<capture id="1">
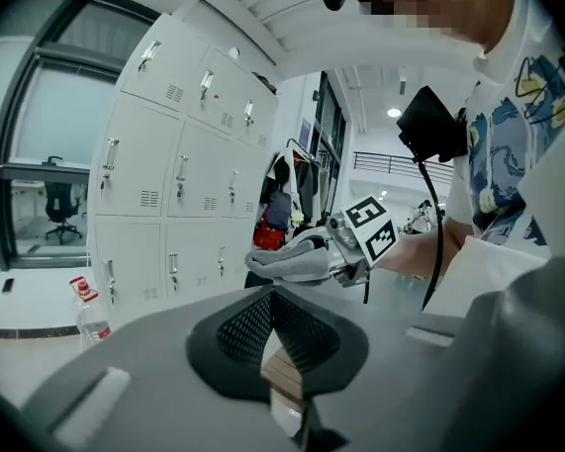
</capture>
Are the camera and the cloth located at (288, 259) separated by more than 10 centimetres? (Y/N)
Y
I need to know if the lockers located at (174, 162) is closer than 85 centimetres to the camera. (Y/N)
Y
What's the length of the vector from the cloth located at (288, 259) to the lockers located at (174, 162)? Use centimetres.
60 centimetres
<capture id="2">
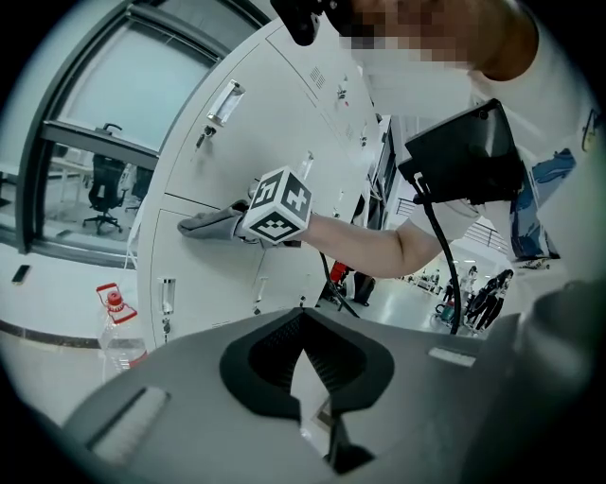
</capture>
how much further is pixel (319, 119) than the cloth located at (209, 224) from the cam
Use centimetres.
16 centimetres
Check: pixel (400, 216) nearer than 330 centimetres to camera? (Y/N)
N
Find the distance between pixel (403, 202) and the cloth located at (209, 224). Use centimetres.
622 centimetres
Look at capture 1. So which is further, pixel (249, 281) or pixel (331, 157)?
pixel (331, 157)
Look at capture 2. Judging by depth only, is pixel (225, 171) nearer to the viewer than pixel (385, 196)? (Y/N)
Y
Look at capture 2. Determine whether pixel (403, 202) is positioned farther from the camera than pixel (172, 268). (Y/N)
Y
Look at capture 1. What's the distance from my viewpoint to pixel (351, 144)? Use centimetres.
459 centimetres
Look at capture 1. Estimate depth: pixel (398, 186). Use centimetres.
429 centimetres
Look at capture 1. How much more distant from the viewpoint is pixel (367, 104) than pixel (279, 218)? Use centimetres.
223 centimetres
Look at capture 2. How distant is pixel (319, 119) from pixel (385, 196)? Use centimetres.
477 centimetres
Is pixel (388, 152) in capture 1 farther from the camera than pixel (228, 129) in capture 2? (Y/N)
Y
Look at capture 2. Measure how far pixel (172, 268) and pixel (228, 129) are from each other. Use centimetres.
31 centimetres
